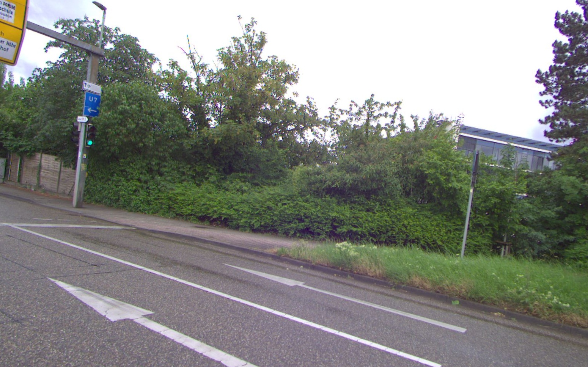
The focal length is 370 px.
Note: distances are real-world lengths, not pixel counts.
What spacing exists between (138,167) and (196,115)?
11.0 feet

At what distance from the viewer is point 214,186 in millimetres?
16072

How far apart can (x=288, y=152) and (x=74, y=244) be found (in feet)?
42.1

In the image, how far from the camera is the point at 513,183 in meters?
14.1

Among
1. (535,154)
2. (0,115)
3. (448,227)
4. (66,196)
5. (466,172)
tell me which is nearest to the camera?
(448,227)

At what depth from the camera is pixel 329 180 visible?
45.6ft

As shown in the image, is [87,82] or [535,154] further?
[535,154]

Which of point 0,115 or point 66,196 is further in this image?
point 0,115

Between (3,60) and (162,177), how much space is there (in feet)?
22.3

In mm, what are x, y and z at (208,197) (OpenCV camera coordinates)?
(-3399, 550, 15112)

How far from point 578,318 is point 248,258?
6670mm

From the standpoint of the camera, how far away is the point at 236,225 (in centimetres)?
1476

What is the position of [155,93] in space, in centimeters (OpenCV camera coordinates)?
(-568, -356, 1603)

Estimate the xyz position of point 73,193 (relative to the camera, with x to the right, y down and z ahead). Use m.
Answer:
(-10.83, 0.53, 19.08)

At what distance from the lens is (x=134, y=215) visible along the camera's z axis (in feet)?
48.8

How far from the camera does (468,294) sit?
6917 mm

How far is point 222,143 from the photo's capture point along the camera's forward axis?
656 inches

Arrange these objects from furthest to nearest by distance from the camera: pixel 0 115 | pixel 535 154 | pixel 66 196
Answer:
pixel 535 154
pixel 0 115
pixel 66 196

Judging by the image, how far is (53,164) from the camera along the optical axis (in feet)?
66.7

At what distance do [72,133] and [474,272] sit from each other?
1654 centimetres

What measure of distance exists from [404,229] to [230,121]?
886 centimetres

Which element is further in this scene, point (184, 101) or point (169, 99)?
point (169, 99)

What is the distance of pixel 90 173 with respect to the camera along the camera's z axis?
58.0 feet
